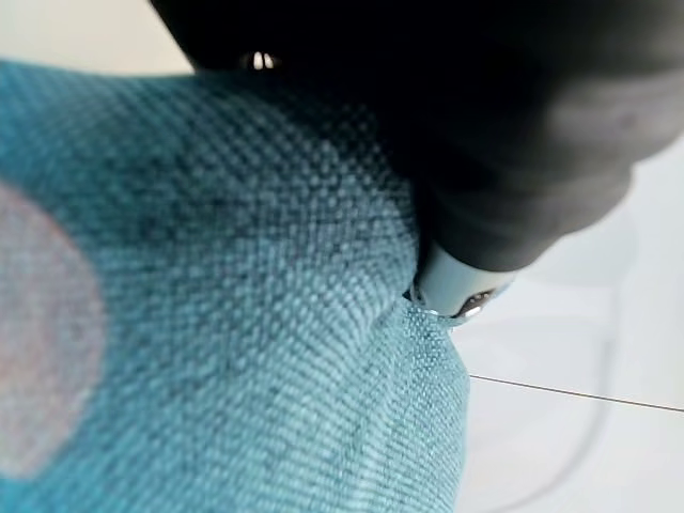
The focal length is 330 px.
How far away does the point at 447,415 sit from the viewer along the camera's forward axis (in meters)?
0.107

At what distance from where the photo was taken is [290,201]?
6.1cm

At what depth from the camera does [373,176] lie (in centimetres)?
6.7

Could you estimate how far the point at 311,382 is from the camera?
70 mm

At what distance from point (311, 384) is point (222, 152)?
48 mm

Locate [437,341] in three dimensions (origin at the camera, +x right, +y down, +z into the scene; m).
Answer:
(0.027, 0.020, 0.102)

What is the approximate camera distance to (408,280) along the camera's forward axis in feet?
0.259

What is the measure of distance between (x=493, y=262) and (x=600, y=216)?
0.070 feet

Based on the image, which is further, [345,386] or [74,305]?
[345,386]

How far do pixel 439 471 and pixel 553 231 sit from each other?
0.264 feet

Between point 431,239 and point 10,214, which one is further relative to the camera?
point 431,239

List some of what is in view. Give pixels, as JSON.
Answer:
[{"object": "teal weave", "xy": [214, 320]}]

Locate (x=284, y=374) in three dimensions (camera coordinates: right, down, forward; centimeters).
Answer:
(-1.3, 1.9, 6.5)

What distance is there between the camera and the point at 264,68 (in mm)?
66

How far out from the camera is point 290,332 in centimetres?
6.4

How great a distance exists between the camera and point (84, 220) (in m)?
0.054
